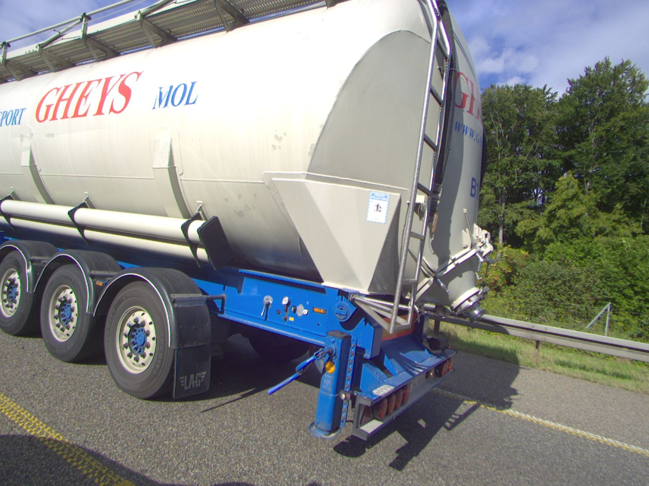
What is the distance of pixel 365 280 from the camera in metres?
2.91

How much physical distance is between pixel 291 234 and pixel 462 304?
1478mm

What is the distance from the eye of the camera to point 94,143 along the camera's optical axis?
162 inches

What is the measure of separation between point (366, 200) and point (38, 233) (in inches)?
209

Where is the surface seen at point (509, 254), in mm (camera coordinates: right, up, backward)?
(1478, -90, -3232)

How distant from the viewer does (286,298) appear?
3.48m

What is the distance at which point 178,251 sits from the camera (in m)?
3.69

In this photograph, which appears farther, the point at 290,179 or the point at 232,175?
the point at 232,175

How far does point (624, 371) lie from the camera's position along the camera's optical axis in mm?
8520

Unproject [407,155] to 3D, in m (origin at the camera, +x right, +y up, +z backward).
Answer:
(0.57, 0.57, -2.77)

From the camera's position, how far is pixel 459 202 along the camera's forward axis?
286 cm

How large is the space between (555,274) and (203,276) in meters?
14.7

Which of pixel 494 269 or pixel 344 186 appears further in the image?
pixel 494 269

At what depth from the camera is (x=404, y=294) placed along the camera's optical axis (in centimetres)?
318

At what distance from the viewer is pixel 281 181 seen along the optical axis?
2.99 metres

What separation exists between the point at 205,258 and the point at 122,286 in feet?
2.98

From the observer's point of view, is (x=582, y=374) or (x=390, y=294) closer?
(x=390, y=294)

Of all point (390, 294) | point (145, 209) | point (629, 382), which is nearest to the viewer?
point (390, 294)

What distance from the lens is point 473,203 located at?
3.03 m

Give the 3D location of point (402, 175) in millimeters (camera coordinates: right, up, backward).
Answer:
(543, 450, -2809)

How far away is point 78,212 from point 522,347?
9.59 meters

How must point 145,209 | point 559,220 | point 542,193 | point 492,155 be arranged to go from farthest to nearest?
point 542,193 > point 559,220 > point 145,209 > point 492,155

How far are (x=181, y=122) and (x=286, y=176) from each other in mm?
1183
